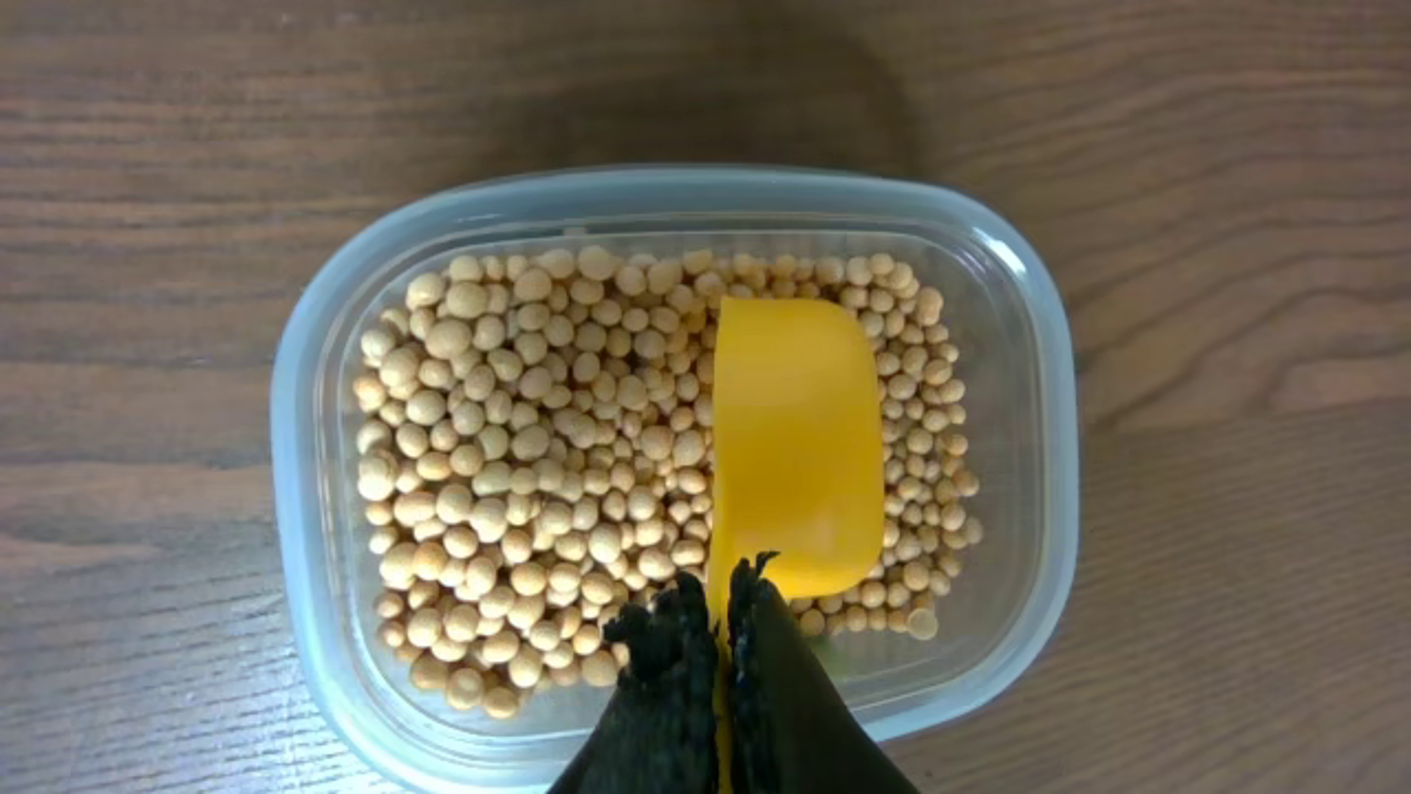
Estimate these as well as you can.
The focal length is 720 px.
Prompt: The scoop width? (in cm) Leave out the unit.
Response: 3.2

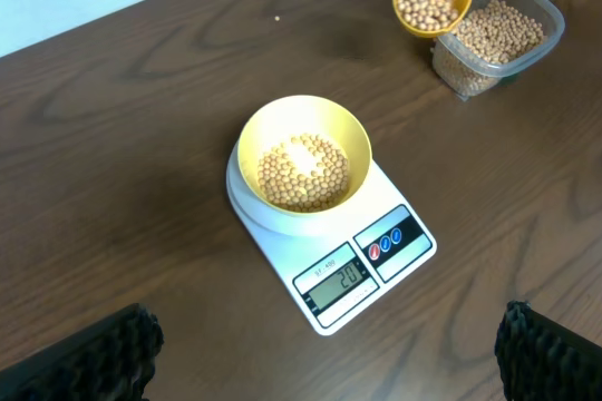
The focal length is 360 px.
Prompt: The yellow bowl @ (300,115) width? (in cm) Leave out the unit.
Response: 11.7

